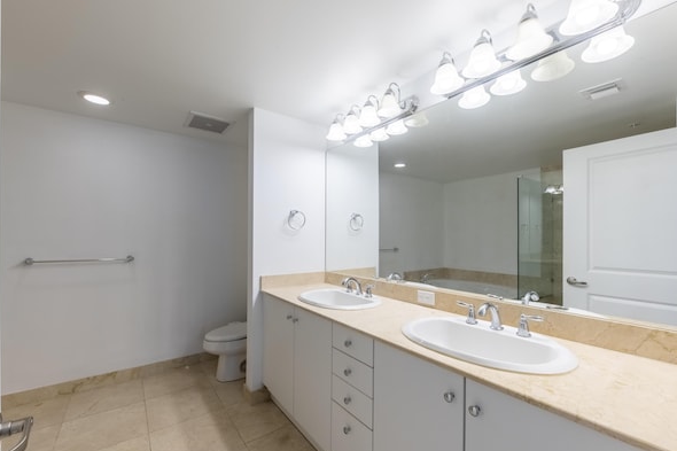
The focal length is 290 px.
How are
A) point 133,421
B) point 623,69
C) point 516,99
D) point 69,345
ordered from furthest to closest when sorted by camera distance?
point 69,345 > point 133,421 > point 516,99 > point 623,69

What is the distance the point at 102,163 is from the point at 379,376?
274 centimetres

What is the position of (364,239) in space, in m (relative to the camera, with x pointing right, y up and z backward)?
(0.21, -0.11, -2.37)

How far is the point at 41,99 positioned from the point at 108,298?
1.57 m

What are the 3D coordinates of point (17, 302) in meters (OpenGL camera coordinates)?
(-2.34, -0.56, -2.13)

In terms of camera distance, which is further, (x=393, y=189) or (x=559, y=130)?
(x=393, y=189)

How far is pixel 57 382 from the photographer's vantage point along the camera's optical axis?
88.3 inches

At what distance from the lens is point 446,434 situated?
96 centimetres

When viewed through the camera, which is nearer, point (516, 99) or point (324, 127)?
point (516, 99)

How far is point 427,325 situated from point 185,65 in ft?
6.28

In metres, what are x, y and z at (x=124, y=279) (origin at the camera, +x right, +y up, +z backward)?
(-1.86, -0.47, -2.55)

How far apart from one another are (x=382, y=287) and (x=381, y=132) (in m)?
1.10

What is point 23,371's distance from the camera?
214 centimetres

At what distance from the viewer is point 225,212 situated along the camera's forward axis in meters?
3.06

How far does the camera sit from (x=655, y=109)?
1.04 m

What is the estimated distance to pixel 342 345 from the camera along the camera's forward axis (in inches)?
56.0

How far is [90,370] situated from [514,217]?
10.7ft

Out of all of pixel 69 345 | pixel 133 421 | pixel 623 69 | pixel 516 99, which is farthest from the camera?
pixel 69 345

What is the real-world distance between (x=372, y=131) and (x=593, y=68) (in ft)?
4.07

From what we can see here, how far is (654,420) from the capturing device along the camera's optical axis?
2.19ft

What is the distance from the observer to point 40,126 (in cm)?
223

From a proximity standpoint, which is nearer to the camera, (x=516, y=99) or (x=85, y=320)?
(x=516, y=99)

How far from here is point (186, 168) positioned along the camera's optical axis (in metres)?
2.85
